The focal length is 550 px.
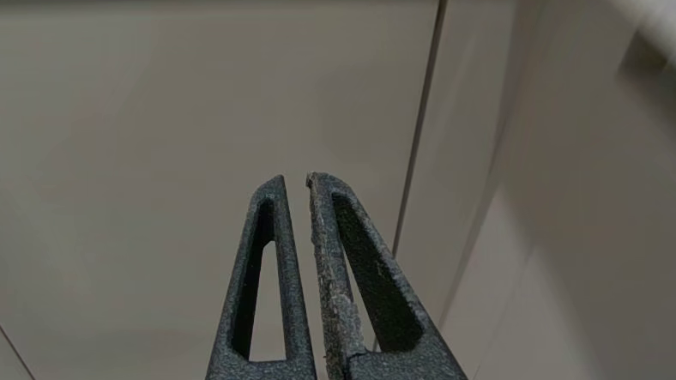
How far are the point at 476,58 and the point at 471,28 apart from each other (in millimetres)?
19

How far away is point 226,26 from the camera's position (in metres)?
0.274

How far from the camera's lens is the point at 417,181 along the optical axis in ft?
1.189

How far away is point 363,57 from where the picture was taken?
29.6 centimetres

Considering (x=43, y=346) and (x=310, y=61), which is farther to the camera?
(x=43, y=346)

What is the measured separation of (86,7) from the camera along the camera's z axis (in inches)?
10.15

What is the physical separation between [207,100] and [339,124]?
0.077 m

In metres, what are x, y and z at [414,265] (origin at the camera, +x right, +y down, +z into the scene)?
(0.055, 0.056, 0.420)

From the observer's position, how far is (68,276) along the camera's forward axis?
38.9 centimetres

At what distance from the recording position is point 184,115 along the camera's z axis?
306 mm

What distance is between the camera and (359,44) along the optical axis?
290 mm

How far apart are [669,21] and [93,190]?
0.302 meters

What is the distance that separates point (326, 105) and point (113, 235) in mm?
174

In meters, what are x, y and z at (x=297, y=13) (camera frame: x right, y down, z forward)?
(-0.021, -0.086, 0.274)

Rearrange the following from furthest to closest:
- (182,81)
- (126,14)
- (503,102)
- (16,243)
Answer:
(16,243) > (503,102) > (182,81) > (126,14)

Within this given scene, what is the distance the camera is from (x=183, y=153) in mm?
324

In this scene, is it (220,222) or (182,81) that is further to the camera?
(220,222)

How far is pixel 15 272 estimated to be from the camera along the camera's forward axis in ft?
1.250

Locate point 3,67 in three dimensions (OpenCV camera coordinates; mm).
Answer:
(-177, -65, 273)

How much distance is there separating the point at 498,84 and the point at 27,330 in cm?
40.3

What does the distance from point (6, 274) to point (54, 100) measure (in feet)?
0.561

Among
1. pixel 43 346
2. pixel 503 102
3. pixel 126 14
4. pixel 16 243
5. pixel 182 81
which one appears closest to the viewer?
pixel 126 14

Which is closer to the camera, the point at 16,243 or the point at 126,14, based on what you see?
the point at 126,14
